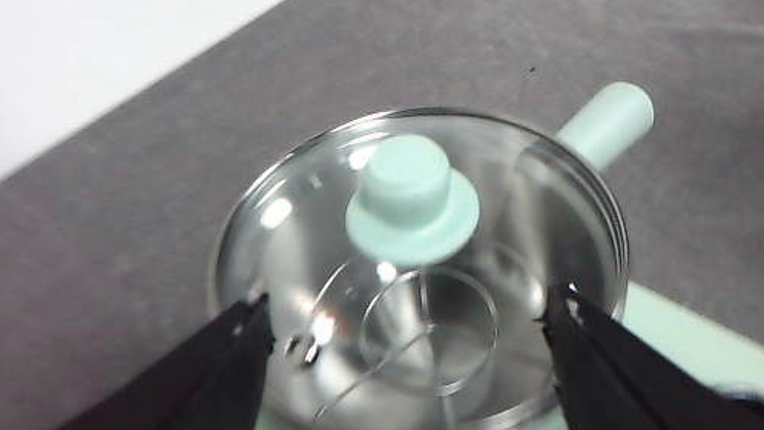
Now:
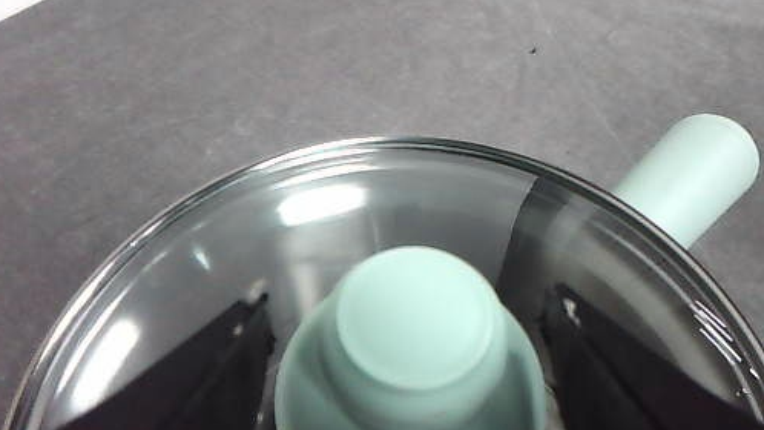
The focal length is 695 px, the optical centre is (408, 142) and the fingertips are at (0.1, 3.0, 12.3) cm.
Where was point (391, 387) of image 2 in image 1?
[393, 184]
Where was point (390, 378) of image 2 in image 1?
[391, 179]
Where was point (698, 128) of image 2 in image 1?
[612, 92]
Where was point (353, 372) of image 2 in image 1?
[376, 183]
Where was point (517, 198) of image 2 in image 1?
[487, 142]
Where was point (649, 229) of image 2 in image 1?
[567, 150]
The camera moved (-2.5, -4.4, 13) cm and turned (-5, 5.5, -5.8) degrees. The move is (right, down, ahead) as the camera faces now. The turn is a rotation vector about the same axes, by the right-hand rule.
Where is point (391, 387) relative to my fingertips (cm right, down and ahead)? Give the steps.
In image 1: (393, 184)
Lens distortion: small
Without the rotation = (393, 184) rotated by (5, -5.5, 5.8) degrees = (325, 118)
Disparity in y = 118 - 387 = -269 px
Pixels from centre = 118 - 142 = -24 px
Depth = (focal length × move down - pixels from centre × move ahead) / disparity = (695 × (-4.4) - (-24) × 13) / (-269) = (-3058 - (-312)) / (-269) = -2746 / (-269) = 10.2 cm
Right of the camera = (x - centre x) × depth / focal length = (391 - 408) × 10.2 / 695 = -0.2 cm
Down from the camera = (y - centre y) × depth / focal length = (387 - 142) × 10.2 / 695 = 3.6 cm
Offset = (right, down, depth) - fingertips = (-0.2, 3.6, 10.2) - (0.1, 3.0, 12.3) = (-0.3, 0.6, -2.1) cm
Between the fingers? yes
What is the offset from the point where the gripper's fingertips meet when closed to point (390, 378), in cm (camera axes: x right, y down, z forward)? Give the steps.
In image 1: (391, 179)
Lens distortion: small
Without the rotation = (391, 179) rotated by (5, -5.5, 5.8) degrees = (323, 113)
Disparity in y = 113 - 378 = -265 px
Pixels from centre = 113 - 142 = -29 px
Depth = (focal length × move down - pixels from centre × move ahead) / disparity = (695 × (-4.4) - (-29) × 13) / (-265) = (-3058 - (-377)) / (-265) = -2681 / (-265) = 10.1 cm
Right of the camera = (x - centre x) × depth / focal length = (390 - 408) × 10.1 / 695 = -0.3 cm
Down from the camera = (y - centre y) × depth / focal length = (378 - 142) × 10.1 / 695 = 3.4 cm
Offset = (right, down, depth) - fingertips = (-0.3, 3.4, 10.1) - (0.1, 3.0, 12.3) = (-0.4, 0.4, -2.2) cm
Between the fingers? yes
